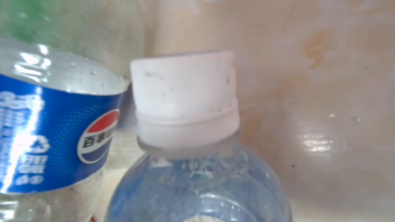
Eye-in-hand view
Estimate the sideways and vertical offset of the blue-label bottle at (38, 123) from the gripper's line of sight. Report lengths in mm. left 56 mm / up 53 mm
